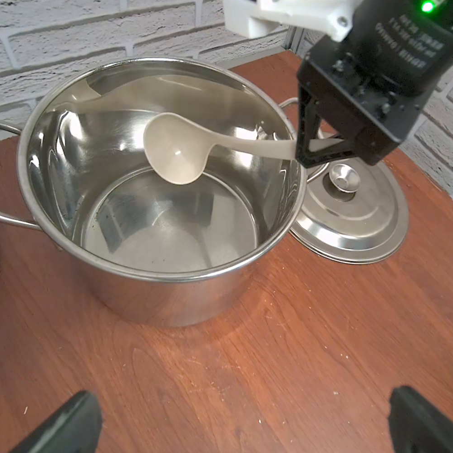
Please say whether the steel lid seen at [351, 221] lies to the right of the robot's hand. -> yep
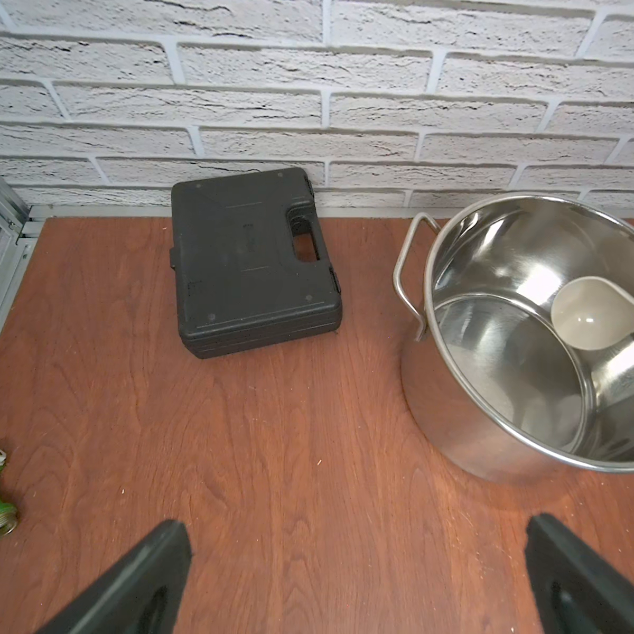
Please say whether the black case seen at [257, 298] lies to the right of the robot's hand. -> nope
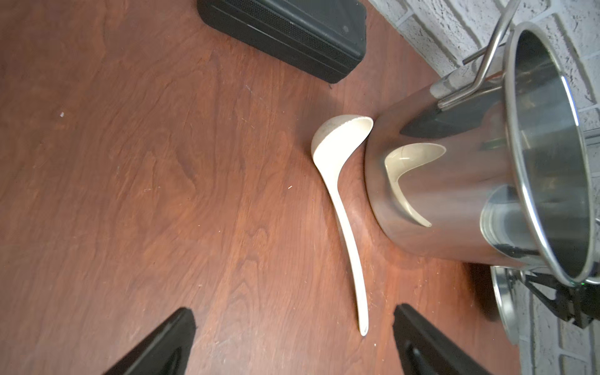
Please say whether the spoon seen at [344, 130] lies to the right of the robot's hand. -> yep
